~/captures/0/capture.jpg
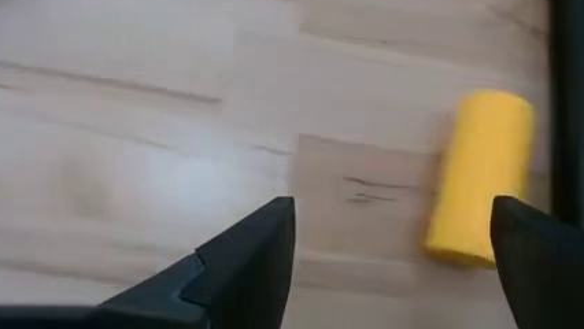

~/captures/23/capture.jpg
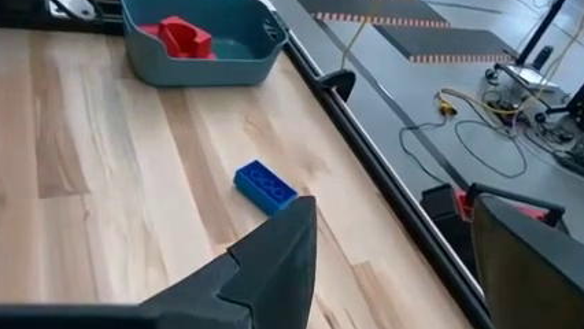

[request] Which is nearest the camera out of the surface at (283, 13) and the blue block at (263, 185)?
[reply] The blue block at (263, 185)
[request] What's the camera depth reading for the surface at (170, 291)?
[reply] 67 mm
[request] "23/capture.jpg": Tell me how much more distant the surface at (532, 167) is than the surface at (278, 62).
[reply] 1849 mm
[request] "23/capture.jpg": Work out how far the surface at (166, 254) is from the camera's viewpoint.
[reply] 422 mm
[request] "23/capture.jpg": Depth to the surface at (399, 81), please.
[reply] 2867 mm
